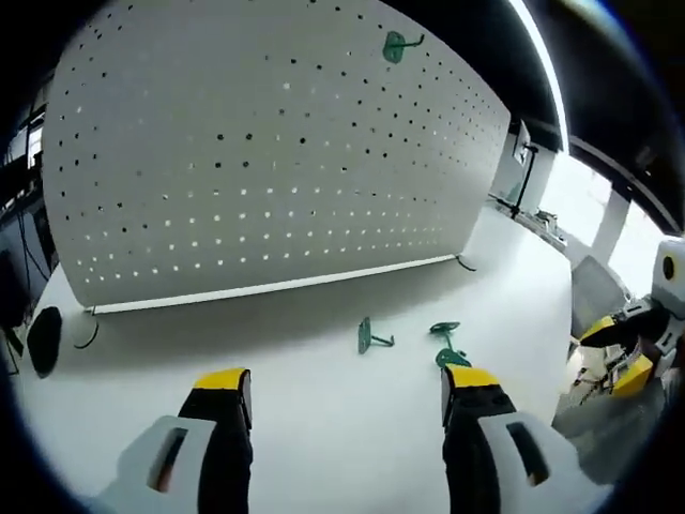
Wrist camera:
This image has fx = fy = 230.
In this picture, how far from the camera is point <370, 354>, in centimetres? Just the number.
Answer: 22.4
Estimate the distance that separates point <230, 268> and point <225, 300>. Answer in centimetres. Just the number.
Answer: 4.3
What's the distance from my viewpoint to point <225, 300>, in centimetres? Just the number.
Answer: 23.9
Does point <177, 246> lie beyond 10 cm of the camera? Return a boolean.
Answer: true
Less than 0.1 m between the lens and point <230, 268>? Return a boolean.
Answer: false
